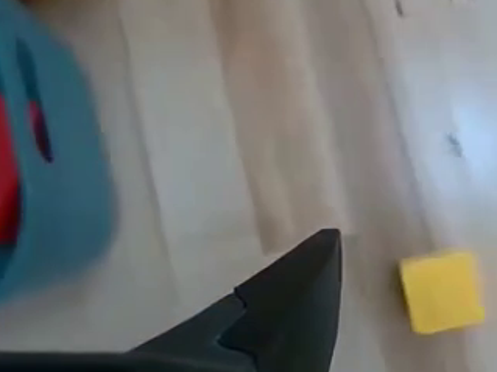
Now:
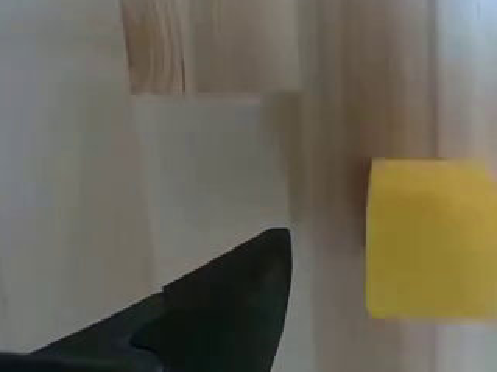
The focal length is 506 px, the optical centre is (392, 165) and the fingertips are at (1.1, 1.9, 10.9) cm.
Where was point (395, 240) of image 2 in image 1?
[420, 288]
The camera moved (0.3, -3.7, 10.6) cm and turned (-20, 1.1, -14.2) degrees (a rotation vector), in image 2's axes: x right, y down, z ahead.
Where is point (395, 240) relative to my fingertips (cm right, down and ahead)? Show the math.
In image 1: (420, 288)
Lens distortion: small
With the camera's turn undone = (420, 288) rotated by (20, -1.1, 14.2) degrees = (401, 112)
Shift in y = 112 - 240 = -128 px
Pixels from centre = 112 - 165 = -53 px
Depth = (focal length * move down - pixels from centre * move ahead) / shift = (506 * (-3.7) - (-53) * 10.6) / (-128) = (-1872.2 - (-561.8)) / (-128) = -1310.4 / (-128) = 10.2 cm
Right of the camera = (x - centre x) * depth / focal length = (395 - 392) * 10.2 / 506 = 0.1 cm
Down from the camera = (y - centre y) * depth / focal length = (240 - 165) * 10.2 / 506 = 1.5 cm
Offset = (right, down, depth) - fingertips = (0.1, 1.5, 10.2) - (1.1, 1.9, 10.9) = (-1.0, -0.4, -0.7) cm
If I closed now, would that point be between the fingertips? yes
